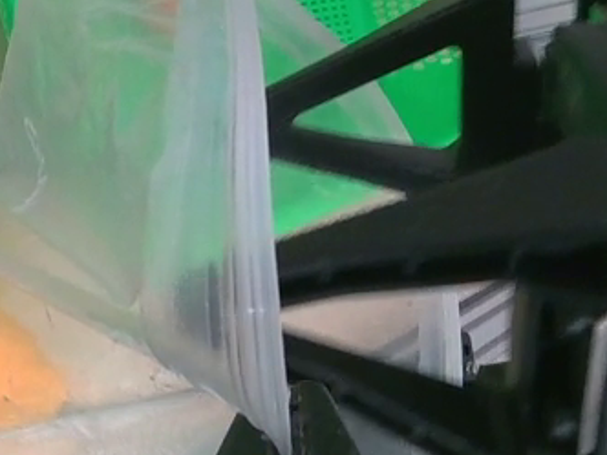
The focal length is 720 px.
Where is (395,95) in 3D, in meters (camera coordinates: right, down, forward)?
(0.077, -0.110, 0.591)

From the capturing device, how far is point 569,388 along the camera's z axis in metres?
0.12

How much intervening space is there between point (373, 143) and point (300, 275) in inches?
3.16

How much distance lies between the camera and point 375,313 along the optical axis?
60.8 centimetres

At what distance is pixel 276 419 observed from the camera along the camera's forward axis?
8.2 cm

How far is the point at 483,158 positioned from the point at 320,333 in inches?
15.77

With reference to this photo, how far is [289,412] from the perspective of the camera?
0.09 m

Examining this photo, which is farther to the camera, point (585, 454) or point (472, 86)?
point (472, 86)

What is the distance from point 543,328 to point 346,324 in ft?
1.55

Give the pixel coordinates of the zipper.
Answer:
[238,196]

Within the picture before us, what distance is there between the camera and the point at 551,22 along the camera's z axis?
772 mm

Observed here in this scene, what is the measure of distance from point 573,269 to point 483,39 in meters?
0.07

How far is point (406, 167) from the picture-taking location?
7.51 inches

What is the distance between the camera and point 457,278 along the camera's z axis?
115mm

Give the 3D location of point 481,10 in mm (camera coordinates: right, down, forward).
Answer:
(40, -49, 158)

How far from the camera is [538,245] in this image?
0.347 ft

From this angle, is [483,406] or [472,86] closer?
[483,406]
